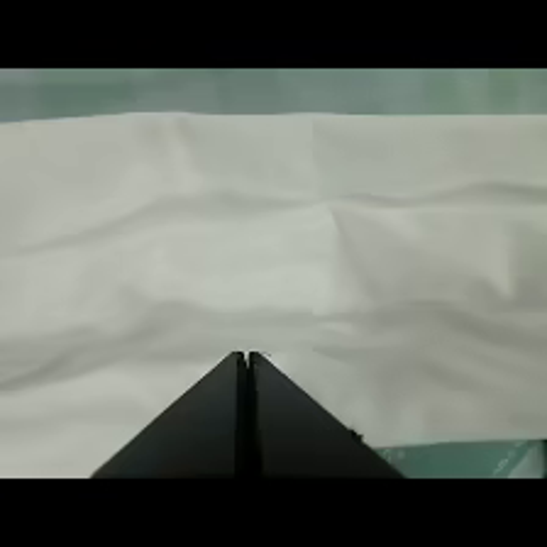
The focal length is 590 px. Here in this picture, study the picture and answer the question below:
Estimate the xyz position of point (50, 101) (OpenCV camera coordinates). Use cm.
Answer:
(-7.7, -6.9, 22.1)

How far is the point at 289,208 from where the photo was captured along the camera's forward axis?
309 millimetres

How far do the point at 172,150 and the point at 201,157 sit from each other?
16mm

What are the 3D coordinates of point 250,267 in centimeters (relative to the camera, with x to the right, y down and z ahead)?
(-0.2, -0.8, 29.6)

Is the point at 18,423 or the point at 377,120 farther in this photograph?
the point at 377,120

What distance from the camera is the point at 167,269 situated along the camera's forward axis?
0.264 meters

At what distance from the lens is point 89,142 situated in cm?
23.4

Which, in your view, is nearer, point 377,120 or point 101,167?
point 101,167

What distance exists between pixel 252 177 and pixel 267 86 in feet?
0.148

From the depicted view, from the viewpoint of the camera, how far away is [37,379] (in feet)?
0.755

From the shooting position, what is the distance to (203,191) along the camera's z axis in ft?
0.893

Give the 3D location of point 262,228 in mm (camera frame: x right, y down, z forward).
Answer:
(4, -28, 299)

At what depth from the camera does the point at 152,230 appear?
0.257m

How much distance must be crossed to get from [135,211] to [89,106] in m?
0.046

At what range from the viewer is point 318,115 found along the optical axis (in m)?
0.315

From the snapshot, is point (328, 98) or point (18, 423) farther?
point (328, 98)

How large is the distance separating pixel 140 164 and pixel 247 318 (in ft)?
0.311

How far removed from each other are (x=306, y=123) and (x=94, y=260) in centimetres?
13.8

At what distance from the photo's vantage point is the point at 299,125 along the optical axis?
0.306m

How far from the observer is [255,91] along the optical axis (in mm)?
285

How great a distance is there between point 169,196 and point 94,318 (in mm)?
63
